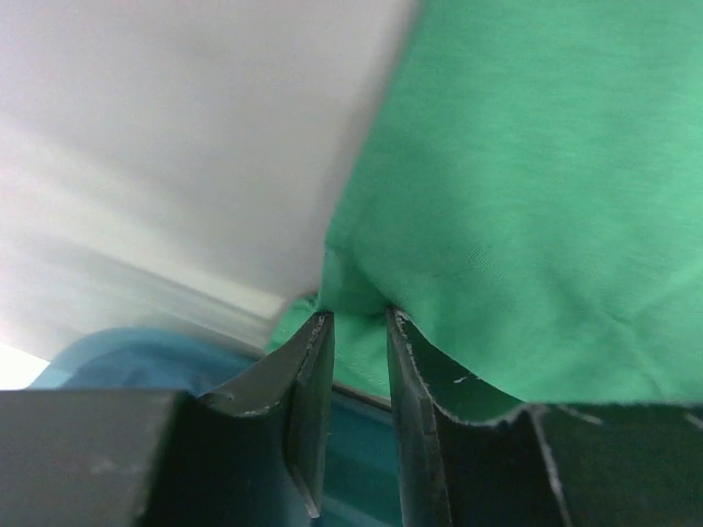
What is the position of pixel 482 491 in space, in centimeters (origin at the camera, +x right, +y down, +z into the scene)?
(1.2, 2.2, 4.1)

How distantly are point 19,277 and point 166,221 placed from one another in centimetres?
10.7

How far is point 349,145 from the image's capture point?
9.7 centimetres

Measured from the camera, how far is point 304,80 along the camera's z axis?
8.8 cm

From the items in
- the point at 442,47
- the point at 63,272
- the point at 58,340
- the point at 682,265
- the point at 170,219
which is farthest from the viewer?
the point at 58,340

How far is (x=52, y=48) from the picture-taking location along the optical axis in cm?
9.7

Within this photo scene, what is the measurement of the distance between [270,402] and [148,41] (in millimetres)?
78

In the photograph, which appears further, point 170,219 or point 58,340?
point 58,340

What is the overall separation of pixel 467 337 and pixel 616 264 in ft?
0.187

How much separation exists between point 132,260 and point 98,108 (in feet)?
0.204

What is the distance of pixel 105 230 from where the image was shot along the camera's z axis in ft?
0.468

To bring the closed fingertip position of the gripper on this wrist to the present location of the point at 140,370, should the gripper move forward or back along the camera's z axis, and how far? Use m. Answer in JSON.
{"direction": "forward", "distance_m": 0.043}

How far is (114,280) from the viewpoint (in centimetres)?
16.7

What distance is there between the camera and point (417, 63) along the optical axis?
83 mm

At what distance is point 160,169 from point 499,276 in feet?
0.330

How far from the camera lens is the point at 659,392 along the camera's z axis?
14.0 centimetres

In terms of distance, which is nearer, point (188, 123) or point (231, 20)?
point (231, 20)

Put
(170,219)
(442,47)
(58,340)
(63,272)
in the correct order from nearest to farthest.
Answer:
(442,47)
(170,219)
(63,272)
(58,340)

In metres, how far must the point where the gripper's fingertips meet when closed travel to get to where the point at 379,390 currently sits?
0.041

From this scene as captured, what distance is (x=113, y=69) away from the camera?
9.7 cm

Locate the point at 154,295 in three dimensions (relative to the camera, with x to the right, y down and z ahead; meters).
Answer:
(-0.080, 0.012, 0.168)

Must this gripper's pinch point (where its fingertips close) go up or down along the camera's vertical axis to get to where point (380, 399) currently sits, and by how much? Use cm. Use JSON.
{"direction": "down", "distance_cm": 4.0}

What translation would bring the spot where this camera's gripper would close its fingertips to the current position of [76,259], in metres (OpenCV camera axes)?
(-0.108, -0.021, 0.013)

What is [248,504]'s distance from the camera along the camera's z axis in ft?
0.173

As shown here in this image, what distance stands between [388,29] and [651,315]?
100 millimetres

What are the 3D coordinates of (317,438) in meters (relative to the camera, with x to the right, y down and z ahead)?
(-0.009, 0.038, 0.094)

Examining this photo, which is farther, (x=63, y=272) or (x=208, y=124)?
(x=63, y=272)
